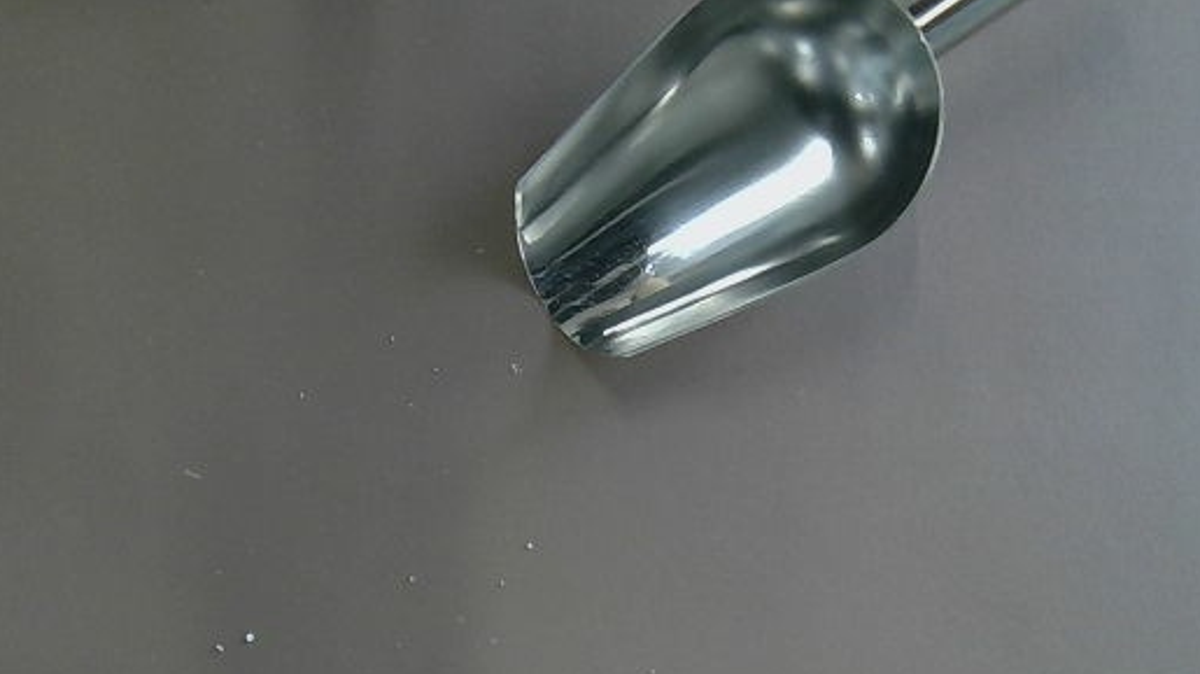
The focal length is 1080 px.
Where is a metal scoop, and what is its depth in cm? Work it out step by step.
Pixel: (725, 159)
Endpoints: (700, 2), (904, 207)
Apparent size = √((904 - 700)² + (207 - 2)²) = 289 px
Physical size ≈ 9.4 cm
Depth = focal length × physical size / apparent size = 1080 × 9.4 / 289 = 35.1 cm
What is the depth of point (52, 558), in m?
0.379
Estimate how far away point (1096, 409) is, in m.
0.384
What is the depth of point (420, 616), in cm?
38.0
